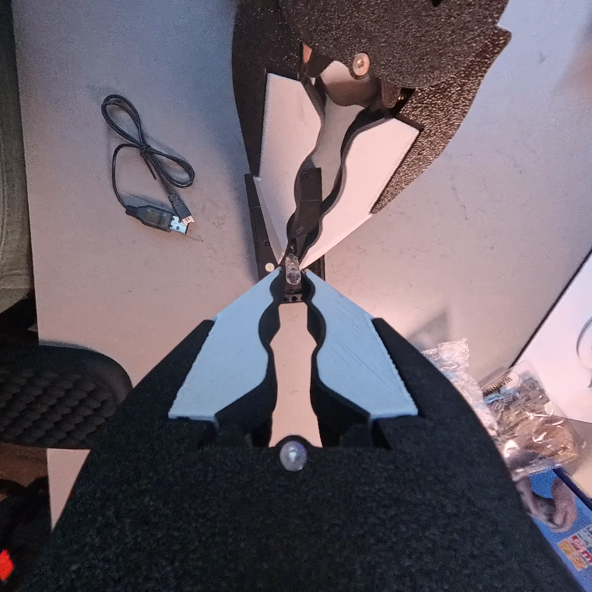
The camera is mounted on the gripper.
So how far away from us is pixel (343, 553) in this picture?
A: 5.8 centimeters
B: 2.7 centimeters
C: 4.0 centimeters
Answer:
C
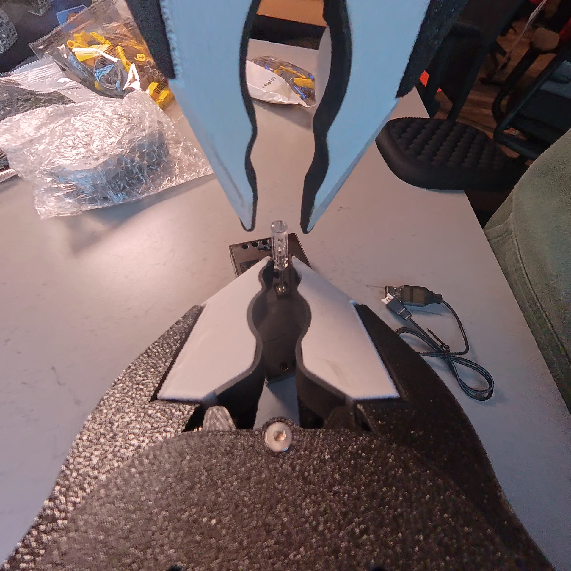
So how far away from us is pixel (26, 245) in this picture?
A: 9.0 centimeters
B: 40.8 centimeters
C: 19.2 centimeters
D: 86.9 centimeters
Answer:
C
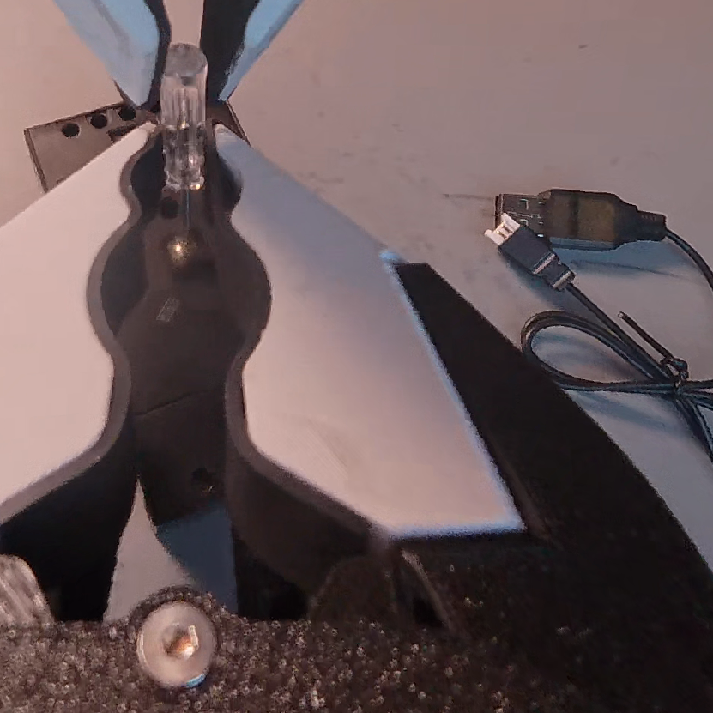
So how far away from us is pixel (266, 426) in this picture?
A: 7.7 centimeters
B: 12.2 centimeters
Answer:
A
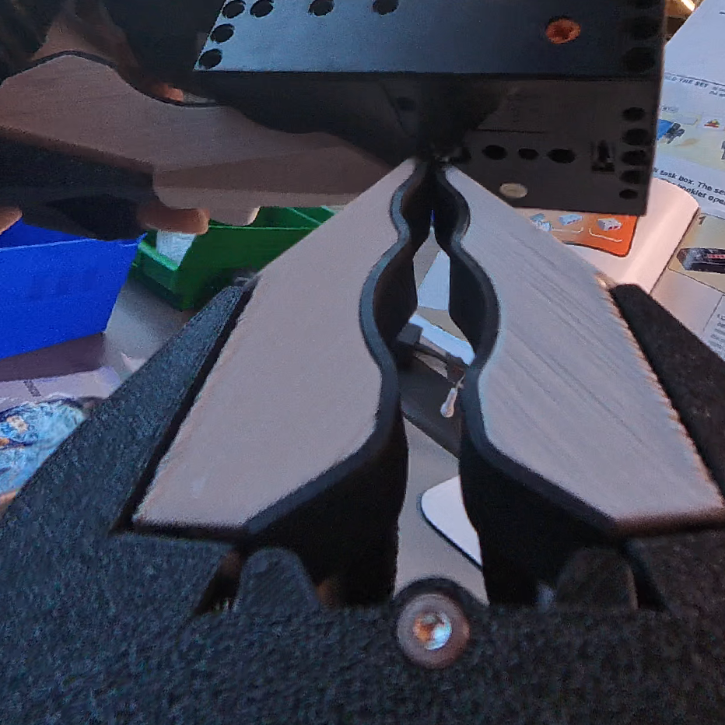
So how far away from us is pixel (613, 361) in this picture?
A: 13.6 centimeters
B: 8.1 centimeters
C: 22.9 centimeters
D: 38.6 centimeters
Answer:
B
